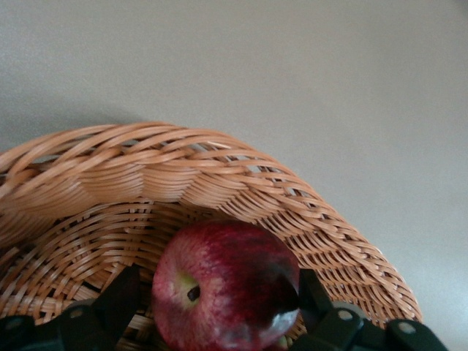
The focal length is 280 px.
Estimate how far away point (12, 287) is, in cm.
13.6
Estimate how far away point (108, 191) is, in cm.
12.3
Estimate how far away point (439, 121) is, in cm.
29.7
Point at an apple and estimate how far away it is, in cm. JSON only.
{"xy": [224, 289], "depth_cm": 12.9}
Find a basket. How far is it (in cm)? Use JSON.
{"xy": [96, 197], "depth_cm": 12.9}
